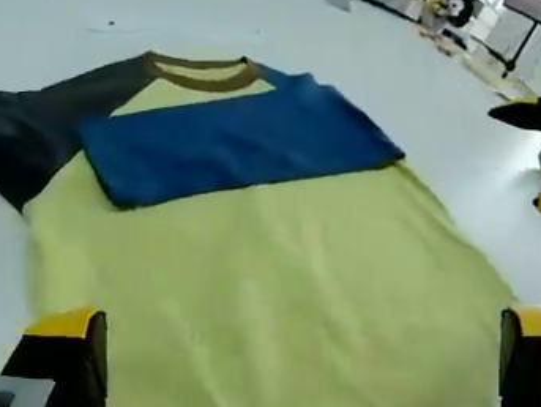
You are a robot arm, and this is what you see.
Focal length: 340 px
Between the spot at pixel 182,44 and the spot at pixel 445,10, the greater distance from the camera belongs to the spot at pixel 445,10.
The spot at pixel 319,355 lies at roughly 179mm from the camera.
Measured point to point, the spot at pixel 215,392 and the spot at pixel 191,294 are 56mm apart.
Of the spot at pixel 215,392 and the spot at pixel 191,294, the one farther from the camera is the spot at pixel 191,294.
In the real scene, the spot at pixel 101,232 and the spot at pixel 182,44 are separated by 280mm, point to point.
